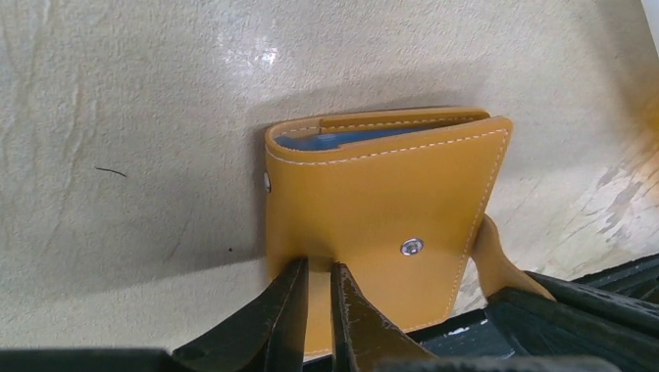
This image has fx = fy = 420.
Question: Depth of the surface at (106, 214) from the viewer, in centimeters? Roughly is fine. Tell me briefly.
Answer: The distance from the camera to the surface at (106, 214) is 11 cm.

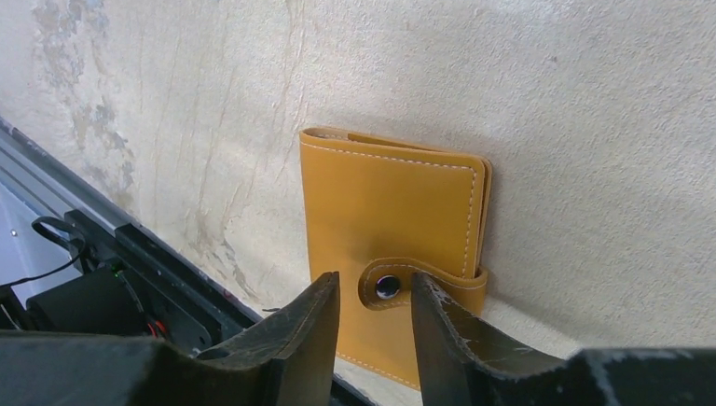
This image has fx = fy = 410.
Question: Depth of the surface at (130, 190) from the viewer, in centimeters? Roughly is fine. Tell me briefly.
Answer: The distance from the camera to the surface at (130, 190) is 30 cm.

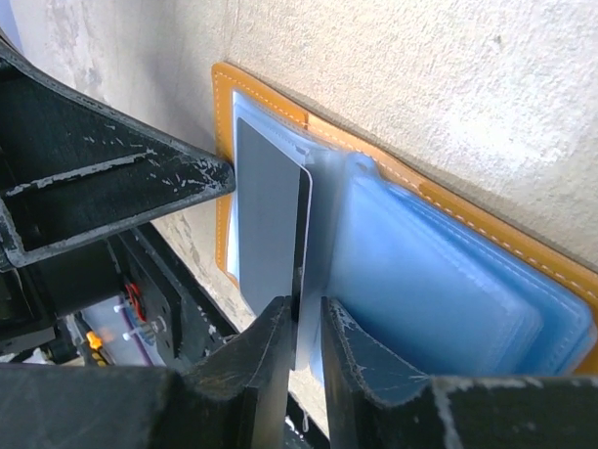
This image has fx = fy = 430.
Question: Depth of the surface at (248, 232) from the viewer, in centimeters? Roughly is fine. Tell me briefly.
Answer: The distance from the camera to the surface at (248, 232) is 17 cm.

